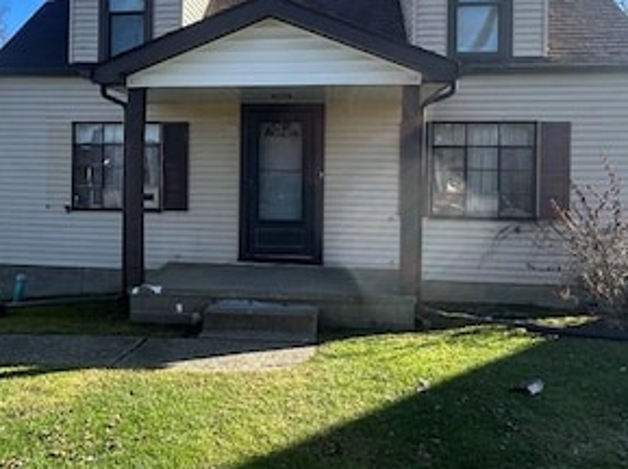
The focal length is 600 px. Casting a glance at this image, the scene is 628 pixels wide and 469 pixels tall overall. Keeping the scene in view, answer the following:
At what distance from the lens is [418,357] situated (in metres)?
6.46

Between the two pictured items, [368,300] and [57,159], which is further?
[57,159]

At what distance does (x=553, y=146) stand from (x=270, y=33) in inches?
178

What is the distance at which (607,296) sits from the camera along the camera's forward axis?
25.2ft

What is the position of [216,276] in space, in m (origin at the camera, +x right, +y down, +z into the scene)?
(-1.38, 0.54, 8.36)

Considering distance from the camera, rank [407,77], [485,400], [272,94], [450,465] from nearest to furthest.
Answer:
1. [450,465]
2. [485,400]
3. [407,77]
4. [272,94]

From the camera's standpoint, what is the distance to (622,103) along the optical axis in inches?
354

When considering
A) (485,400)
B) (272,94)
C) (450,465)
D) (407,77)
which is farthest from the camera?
(272,94)

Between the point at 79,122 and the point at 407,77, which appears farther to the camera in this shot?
the point at 79,122

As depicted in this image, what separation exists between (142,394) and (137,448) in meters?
1.05

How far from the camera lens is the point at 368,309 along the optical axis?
7.74 metres

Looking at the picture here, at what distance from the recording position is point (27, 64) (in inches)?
365

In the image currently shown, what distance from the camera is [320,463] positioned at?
161 inches

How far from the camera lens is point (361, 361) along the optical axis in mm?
6271

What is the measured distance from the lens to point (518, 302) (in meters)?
9.28

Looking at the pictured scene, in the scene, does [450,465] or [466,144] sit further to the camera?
[466,144]

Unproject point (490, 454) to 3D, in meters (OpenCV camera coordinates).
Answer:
(1.14, 1.43, 4.33)

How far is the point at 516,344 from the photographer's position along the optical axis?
23.2ft

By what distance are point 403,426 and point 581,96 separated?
21.0 ft

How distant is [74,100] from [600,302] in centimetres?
804

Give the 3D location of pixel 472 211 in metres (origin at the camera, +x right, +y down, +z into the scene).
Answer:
(2.34, -0.41, 9.38)

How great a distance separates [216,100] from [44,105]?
288cm

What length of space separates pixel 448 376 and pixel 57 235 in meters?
6.73
